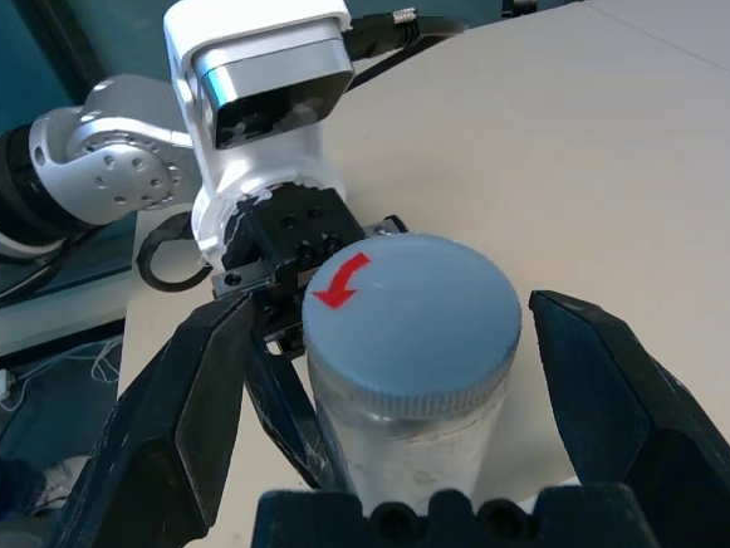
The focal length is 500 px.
Given pixel (613,226) and pixel (676,103), return the one farther from the camera. Return JSON. Answer: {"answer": "pixel (676,103)"}
Given pixel (594,102) and pixel (239,35), return the one farther from the camera. Return JSON. Answer: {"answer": "pixel (594,102)"}
Given pixel (515,24) and pixel (583,383), return the one farther from the camera. Return JSON. Answer: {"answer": "pixel (515,24)"}
How far away does pixel (318,8) sit from the point where this was shot? Report lengths in cm. Round it. Return JSON. Answer: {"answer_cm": 15}
What distance is there between pixel (515,24) and pixel (583,383)? Report lengths in cm. Round it. Return JSON. Answer: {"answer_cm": 72}
Q: distance between pixel (613,226) and pixel (676,103)? Report lengths in cm. Round it. Return JSON. Answer: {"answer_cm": 21}
Based on this photo, what's the distance between pixel (594,102) and pixel (239,35)? Report lengths in cm. Round it. Return JSON. Answer: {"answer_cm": 46}
